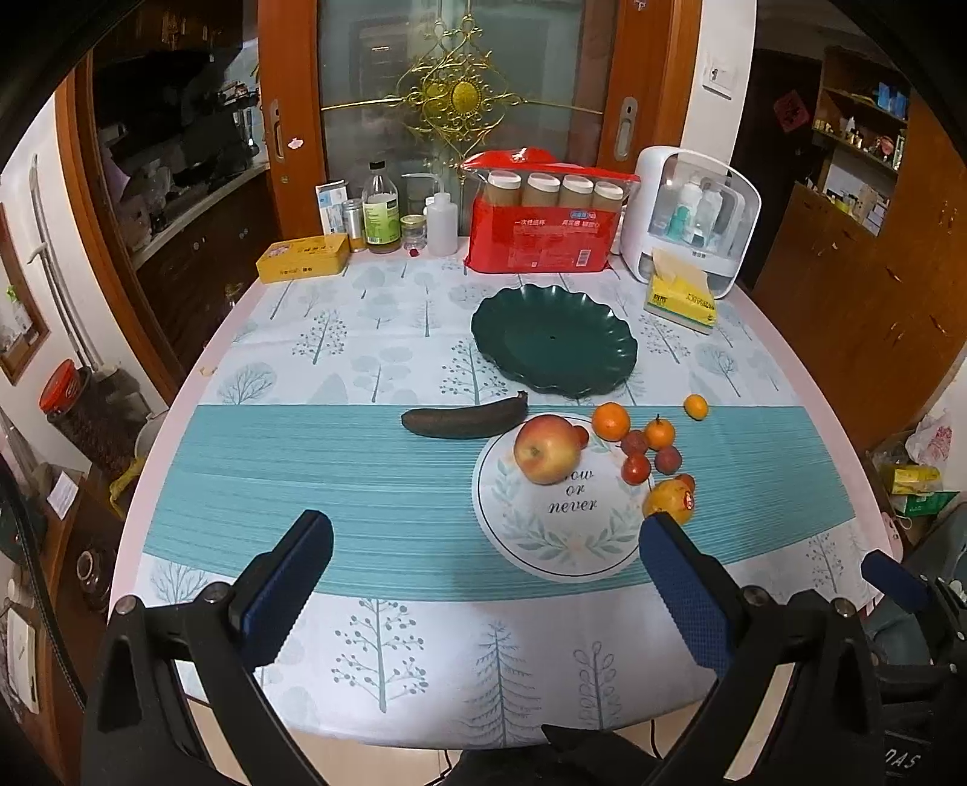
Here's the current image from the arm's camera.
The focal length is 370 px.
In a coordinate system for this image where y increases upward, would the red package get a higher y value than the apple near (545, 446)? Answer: Yes.
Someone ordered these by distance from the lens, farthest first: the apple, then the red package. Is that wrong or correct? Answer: Wrong.
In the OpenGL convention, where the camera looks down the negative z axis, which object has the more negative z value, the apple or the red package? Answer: The red package.
